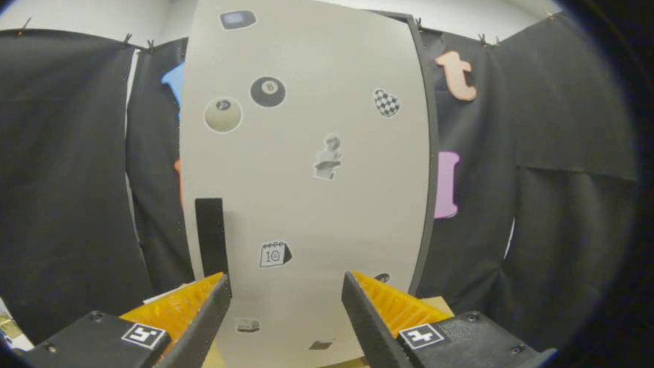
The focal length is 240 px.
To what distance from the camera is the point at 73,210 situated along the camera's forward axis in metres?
0.547

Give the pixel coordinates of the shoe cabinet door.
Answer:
(311, 196)

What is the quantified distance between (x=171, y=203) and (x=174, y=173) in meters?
0.148

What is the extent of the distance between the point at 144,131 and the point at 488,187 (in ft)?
5.125

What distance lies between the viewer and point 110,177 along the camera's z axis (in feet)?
2.370

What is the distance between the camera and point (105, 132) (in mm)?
699

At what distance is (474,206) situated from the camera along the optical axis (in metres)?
0.926

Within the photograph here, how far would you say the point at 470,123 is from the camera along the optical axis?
88.4cm

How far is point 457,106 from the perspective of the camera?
876 mm

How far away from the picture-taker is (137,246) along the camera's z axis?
2.624 feet

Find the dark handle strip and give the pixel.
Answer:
(210, 236)

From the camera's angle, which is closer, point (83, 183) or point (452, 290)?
point (83, 183)

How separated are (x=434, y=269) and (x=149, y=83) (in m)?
1.657

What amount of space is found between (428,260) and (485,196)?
0.411 meters

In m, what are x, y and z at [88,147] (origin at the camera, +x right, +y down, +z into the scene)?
(-0.968, -0.192, 0.624)

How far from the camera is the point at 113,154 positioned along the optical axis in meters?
0.738

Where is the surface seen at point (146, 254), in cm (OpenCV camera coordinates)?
(-80.2, 37.4, 83.2)
